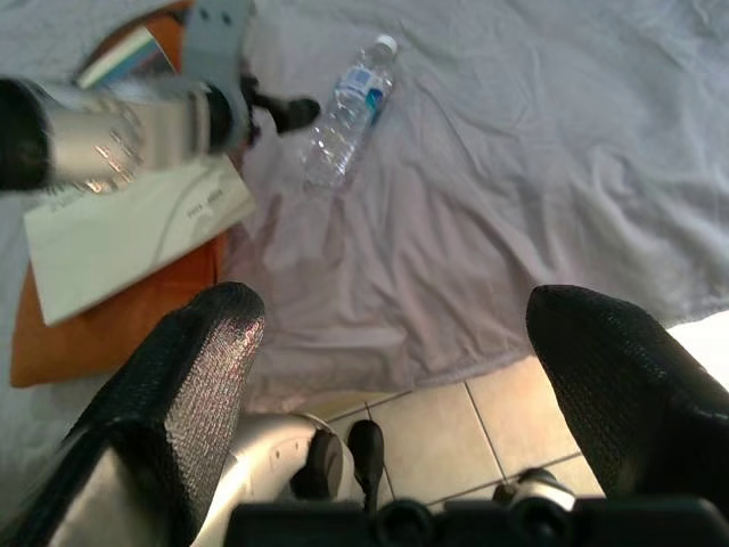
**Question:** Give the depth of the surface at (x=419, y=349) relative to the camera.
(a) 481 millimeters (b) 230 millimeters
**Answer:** a

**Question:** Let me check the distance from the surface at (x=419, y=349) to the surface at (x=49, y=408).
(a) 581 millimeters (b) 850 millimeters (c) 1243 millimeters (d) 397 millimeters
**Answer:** d

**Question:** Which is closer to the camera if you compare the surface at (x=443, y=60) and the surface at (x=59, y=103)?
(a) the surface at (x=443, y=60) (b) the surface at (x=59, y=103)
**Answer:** b

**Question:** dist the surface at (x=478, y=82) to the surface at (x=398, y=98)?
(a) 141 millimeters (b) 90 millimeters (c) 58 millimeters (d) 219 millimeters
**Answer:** b

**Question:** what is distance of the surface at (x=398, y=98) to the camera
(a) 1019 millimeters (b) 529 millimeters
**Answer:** b

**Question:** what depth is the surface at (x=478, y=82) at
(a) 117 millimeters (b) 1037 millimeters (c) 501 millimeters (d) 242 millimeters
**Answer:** c

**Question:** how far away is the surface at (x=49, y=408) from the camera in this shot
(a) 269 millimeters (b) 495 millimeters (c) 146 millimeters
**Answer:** b

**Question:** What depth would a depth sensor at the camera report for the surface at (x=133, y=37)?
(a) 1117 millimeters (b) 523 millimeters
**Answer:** b

